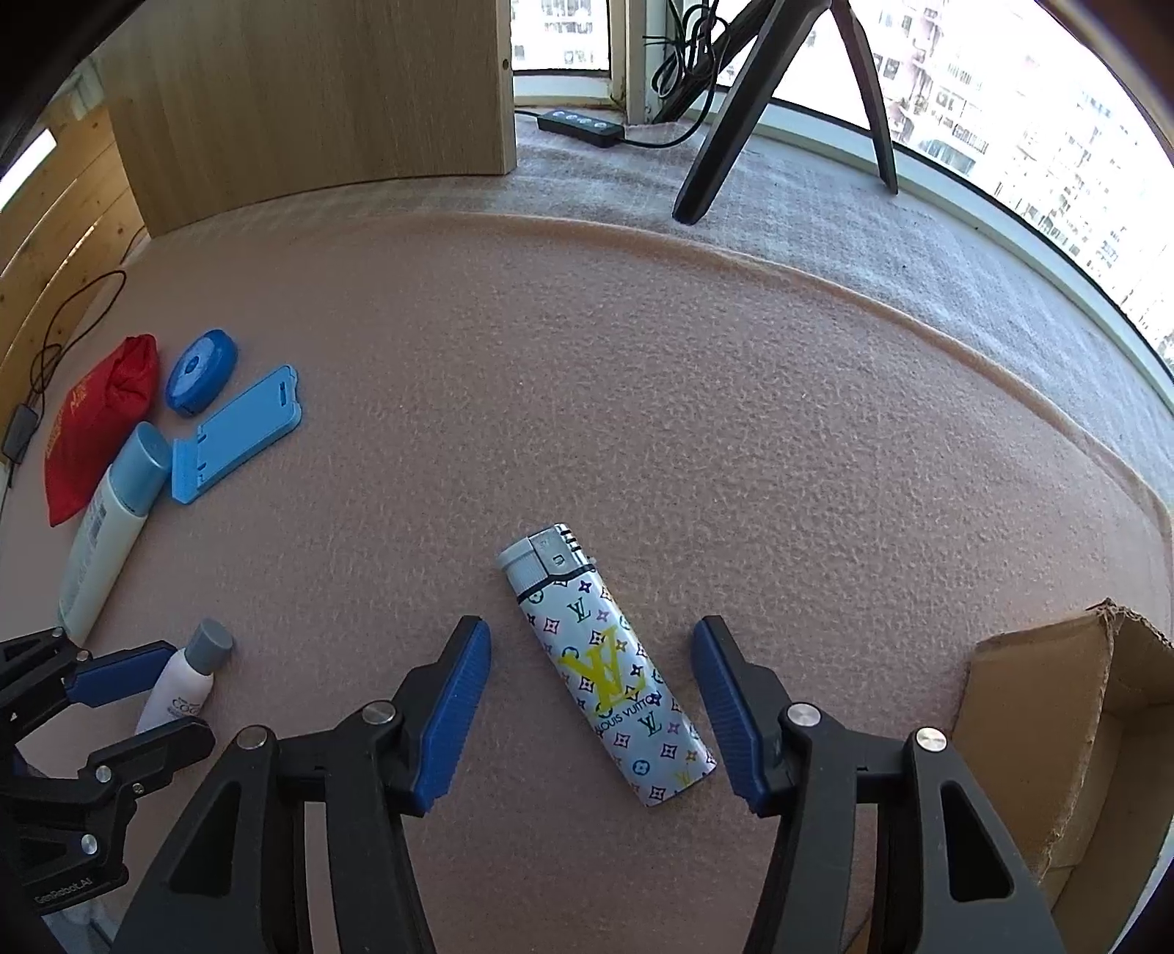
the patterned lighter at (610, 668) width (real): 22 mm
